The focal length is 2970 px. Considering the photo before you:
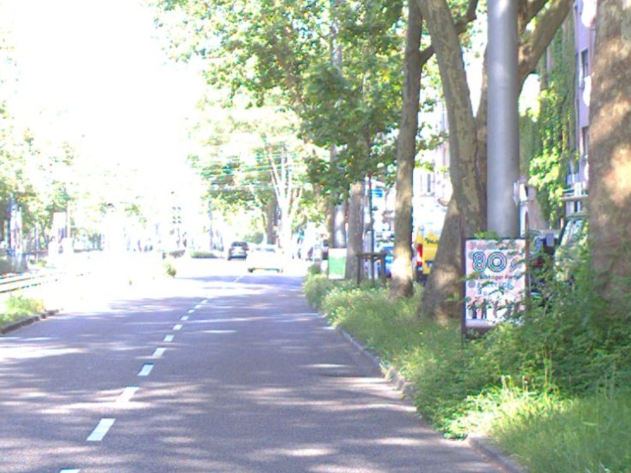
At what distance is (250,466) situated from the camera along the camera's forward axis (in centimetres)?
2023

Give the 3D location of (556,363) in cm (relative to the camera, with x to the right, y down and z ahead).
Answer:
(184, 97, 2272)

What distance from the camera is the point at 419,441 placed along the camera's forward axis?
2329 cm

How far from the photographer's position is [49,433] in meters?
23.8

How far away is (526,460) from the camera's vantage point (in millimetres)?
19829

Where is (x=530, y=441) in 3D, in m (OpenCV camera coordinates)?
(1.46, 1.39, 20.27)

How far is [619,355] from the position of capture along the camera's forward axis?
2273cm

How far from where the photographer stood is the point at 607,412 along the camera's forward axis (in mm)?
19736

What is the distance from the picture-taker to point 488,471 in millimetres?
19731

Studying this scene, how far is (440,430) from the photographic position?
24333 mm

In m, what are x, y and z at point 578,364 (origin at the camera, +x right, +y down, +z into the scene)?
(2.02, 0.98, 22.84)

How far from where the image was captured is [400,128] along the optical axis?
68953 millimetres
